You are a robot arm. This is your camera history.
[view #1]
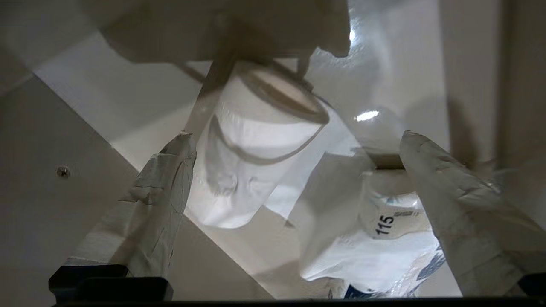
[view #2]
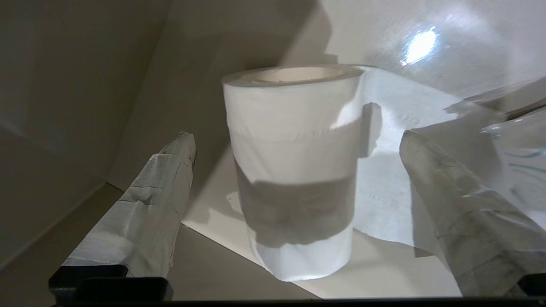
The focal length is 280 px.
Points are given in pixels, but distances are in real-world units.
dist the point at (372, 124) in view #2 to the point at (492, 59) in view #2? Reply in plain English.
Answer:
Approximately 2.5 inches.
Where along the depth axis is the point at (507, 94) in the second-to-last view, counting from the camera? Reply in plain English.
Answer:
About 7.0 inches.
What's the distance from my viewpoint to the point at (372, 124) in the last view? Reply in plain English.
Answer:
Estimated at 6.1 inches.
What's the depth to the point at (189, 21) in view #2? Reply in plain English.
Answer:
Looks like 5.7 inches.
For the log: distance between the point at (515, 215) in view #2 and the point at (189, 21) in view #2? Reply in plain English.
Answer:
approx 6.3 inches
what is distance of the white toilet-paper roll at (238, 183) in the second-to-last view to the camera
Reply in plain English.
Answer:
Its depth is about 6.9 inches.
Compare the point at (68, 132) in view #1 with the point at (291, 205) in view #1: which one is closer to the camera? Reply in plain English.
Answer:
It looks like the point at (68, 132) in view #1 is nearer.
